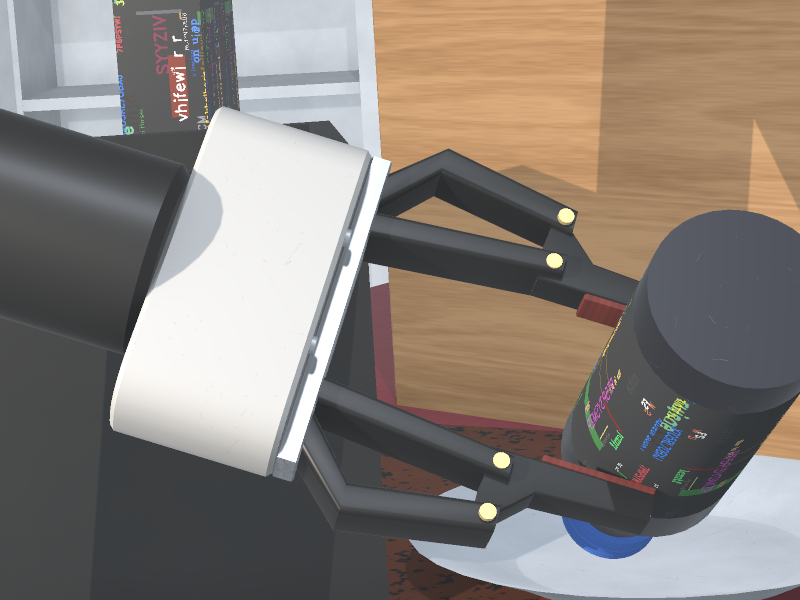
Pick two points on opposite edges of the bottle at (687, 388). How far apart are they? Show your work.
True size ≈ 4.7 cm
Edges: (606, 346), (770, 432)
Size in pixels = √((770 - 606)² + (432 - 346)²) = 185 px
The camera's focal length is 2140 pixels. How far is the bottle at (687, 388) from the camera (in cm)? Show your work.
Depth = focal length · true size / size in pixels = 2140 · 4.7 / 185 = 54.4 cm
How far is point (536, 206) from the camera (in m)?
0.60
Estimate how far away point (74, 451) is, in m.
0.97
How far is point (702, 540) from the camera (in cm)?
109.2
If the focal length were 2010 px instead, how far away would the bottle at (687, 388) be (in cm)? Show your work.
Depth = focal length · true size / size in pixels = 2010 · 4.7 / 185 = 51.1 cm
